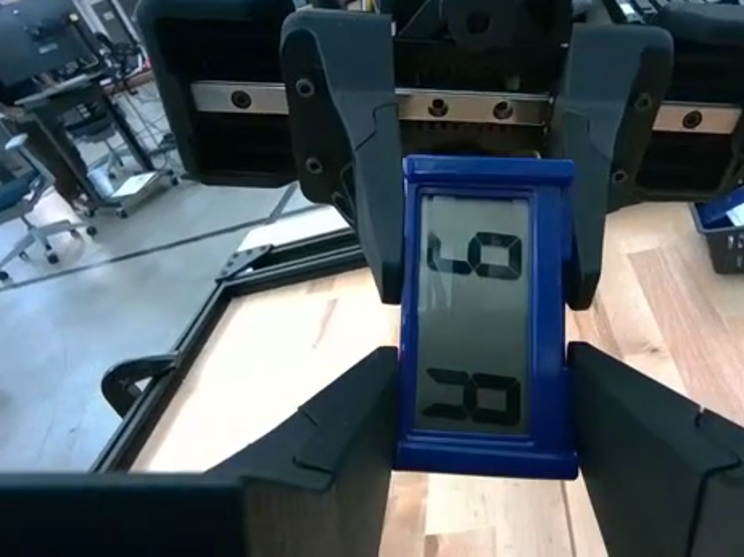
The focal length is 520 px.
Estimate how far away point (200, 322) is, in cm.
56.8
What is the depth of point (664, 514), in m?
0.068
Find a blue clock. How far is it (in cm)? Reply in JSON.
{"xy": [485, 422], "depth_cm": 9.2}
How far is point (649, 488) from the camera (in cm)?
7.1
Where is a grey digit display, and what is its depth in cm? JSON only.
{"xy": [474, 237], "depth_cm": 10.0}
